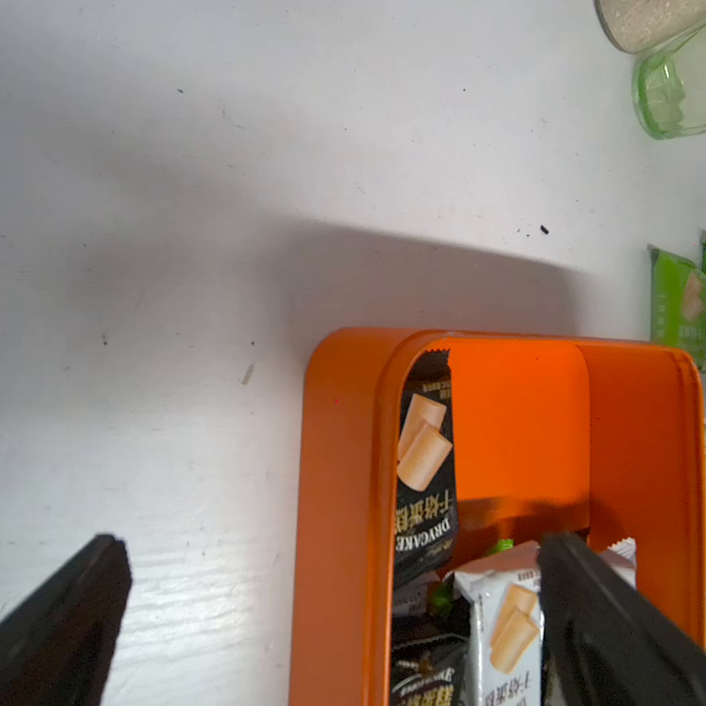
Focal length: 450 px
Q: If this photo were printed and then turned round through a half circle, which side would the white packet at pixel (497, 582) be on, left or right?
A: Left
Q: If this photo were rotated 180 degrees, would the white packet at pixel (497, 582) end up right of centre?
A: No
